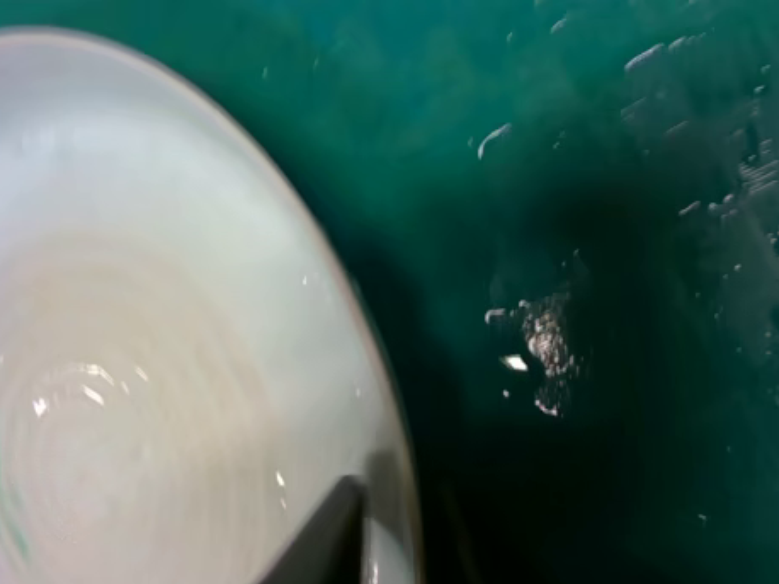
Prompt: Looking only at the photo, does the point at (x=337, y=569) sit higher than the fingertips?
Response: No.

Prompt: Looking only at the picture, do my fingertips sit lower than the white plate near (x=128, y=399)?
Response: Yes.

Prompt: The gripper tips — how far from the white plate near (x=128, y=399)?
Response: Approximately 6.7 cm.

